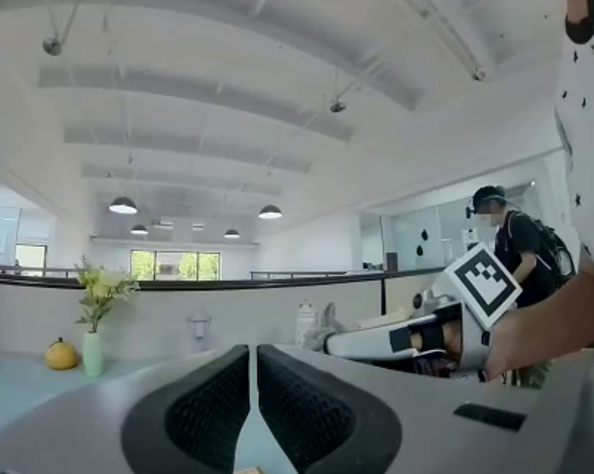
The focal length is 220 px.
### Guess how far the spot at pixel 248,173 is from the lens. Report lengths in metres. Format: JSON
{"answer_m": 5.504}

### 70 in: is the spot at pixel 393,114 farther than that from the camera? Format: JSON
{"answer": true}

